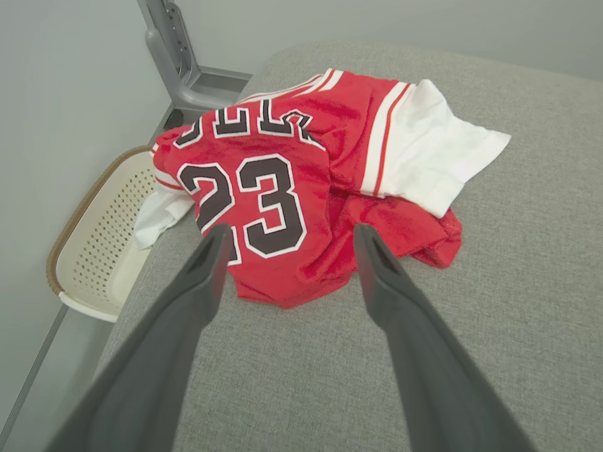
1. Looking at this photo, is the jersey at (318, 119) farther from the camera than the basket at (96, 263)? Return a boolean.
False
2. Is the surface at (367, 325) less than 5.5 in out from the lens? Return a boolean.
False
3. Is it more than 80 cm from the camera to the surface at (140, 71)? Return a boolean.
False
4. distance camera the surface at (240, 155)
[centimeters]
From where the picture was taken, the surface at (240, 155) is about 23 cm away.
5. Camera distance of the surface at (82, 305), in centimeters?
Relative to the camera, the surface at (82, 305) sits at a depth of 40 cm.
